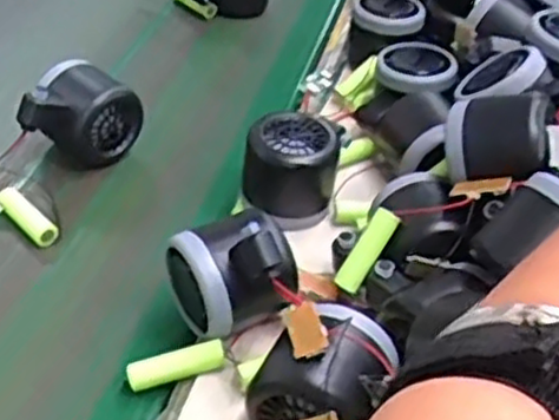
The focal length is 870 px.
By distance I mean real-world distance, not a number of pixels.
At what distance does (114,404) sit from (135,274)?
0.090 metres

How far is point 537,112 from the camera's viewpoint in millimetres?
460

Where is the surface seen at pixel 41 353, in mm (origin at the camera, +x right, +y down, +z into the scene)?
(-124, 75, 465)

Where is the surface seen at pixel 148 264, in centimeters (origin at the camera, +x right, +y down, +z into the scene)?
(-7.7, 3.2, 51.3)

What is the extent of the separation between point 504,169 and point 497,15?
209 millimetres

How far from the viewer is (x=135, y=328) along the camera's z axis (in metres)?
0.475

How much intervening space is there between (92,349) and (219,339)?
0.070 m

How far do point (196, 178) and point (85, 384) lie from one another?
180 mm

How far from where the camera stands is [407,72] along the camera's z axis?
60.1 centimetres

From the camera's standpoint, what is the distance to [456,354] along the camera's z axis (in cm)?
20.7

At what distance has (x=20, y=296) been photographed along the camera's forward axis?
49.8 centimetres

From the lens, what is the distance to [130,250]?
0.528 metres

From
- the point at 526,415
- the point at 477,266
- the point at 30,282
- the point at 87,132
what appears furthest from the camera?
the point at 87,132

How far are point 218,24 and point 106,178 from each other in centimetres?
23.2

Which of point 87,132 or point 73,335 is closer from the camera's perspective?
point 73,335

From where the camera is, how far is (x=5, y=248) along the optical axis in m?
0.527

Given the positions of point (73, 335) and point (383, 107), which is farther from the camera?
point (383, 107)

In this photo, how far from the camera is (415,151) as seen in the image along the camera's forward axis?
54.7 centimetres

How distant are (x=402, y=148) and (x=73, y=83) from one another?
226mm

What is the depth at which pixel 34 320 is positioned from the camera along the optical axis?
484mm

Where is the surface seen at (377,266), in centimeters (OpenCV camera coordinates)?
(5.3, 3.0, 46.3)

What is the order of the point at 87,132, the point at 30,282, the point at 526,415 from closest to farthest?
the point at 526,415 < the point at 30,282 < the point at 87,132

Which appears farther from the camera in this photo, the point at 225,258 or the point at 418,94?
the point at 418,94
